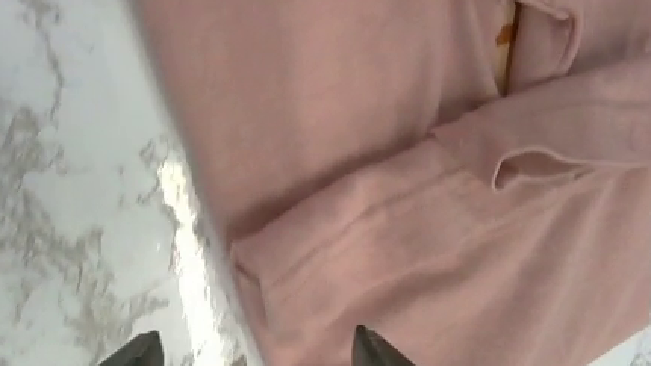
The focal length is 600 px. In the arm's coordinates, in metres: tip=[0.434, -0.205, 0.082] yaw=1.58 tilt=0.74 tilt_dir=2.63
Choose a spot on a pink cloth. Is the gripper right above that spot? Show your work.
Pink cloth: at (395, 198)
Going straight down, the gripper lands at: (175, 281)
Gap right in the image ≈ 0.074 m
Gap up in the image ≈ 0.028 m
Image right, in the arm's axes = (cos(yaw), sin(yaw)) = (cos(1.58), sin(1.58)) = (-0.009, 1.000)
Image up, in the arm's axes = (-sin(yaw), cos(yaw)) = (-1.000, -0.009)
Move = gap right * image right + gap up * image up = 0.074 * (-0.009, 1.000) + 0.028 * (-1.000, -0.009) = (-0.029, 0.074) m
New position = tip + move = (0.434, -0.205) + (-0.029, 0.074) = (0.405, -0.131) m
Length of the move = sqrt((-0.029)^2 + 0.074^2) = 0.079 m
Lined up (within 0.02 m)? 0.079 >= 0.02, so no
